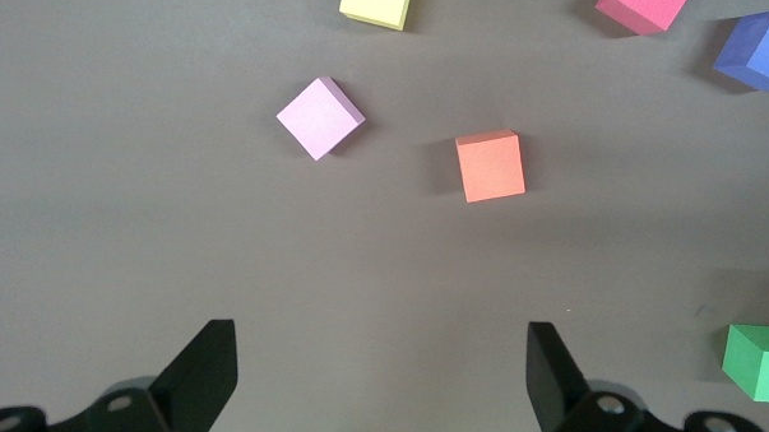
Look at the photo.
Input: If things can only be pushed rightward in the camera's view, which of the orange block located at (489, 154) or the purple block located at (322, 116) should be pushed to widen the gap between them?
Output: The orange block
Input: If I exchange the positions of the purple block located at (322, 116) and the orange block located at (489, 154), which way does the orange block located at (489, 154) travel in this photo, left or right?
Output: Left
